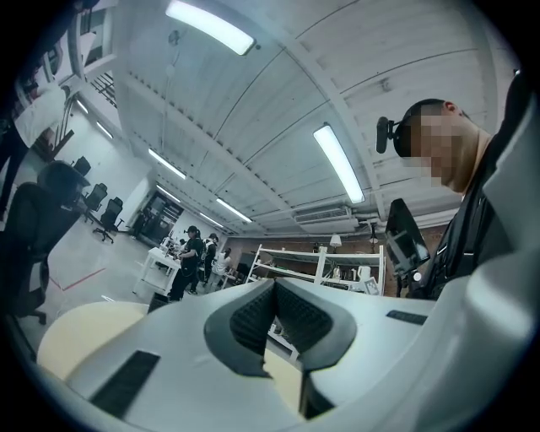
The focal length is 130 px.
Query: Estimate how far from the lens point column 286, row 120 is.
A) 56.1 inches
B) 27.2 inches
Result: A
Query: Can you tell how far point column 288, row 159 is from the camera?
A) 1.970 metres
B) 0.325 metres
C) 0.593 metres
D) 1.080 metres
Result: A
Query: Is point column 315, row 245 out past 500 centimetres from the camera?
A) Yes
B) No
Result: B
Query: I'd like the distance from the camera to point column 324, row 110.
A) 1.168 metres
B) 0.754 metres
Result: A
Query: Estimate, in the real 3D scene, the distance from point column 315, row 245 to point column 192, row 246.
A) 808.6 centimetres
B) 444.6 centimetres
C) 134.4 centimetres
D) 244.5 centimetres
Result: D
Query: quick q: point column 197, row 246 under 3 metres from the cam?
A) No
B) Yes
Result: B
